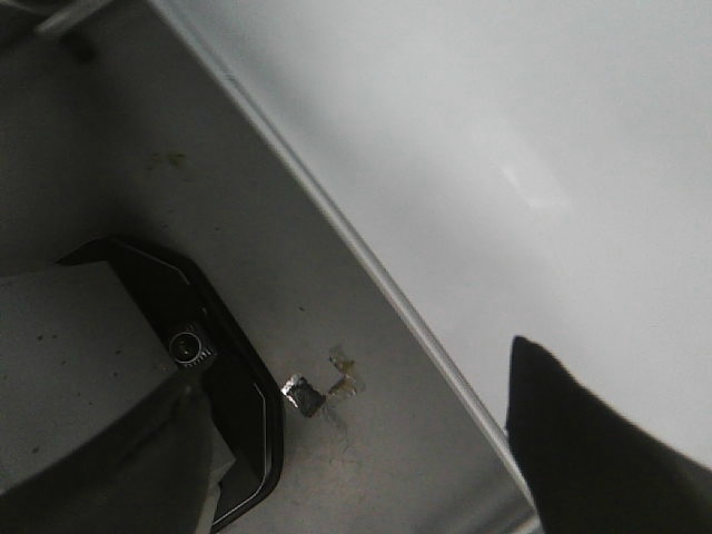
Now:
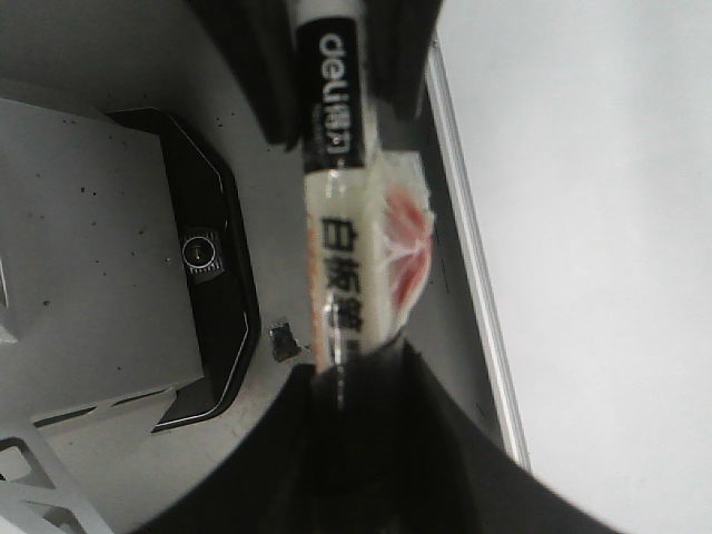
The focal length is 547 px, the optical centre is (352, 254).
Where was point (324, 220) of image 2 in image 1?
moved
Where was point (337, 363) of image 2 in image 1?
moved
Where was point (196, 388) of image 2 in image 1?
[235, 474]
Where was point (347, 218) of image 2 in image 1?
moved
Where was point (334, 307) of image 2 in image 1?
moved
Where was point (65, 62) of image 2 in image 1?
[9, 233]
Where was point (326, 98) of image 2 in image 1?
moved
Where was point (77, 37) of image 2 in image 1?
[11, 207]
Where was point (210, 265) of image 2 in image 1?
[201, 354]
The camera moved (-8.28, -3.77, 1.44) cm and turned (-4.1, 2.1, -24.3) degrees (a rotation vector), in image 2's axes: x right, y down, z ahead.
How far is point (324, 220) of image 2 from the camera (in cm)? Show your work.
Same point in image 1: it moved, so can't triangulate
Depth ≈ 10.4 cm
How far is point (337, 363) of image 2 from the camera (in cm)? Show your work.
Same point in image 1: it moved, so can't triangulate
Depth ≈ 10.2 cm
